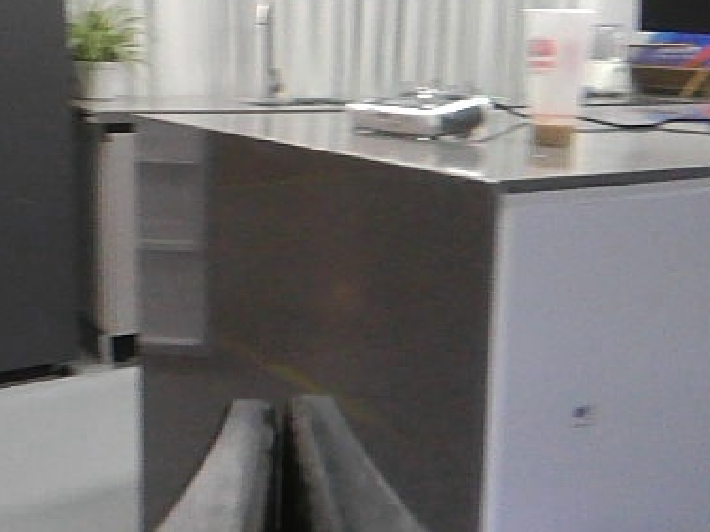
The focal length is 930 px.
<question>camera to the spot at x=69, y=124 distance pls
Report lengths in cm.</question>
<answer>272.1 centimetres.</answer>
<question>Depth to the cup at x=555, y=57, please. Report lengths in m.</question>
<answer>1.238 metres.</answer>
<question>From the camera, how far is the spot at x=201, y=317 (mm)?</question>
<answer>1376 millimetres.</answer>
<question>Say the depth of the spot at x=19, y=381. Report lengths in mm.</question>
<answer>2823 millimetres.</answer>
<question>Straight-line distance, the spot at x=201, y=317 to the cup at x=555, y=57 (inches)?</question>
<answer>24.1 inches.</answer>
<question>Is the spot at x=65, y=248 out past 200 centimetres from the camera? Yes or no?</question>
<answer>Yes.</answer>
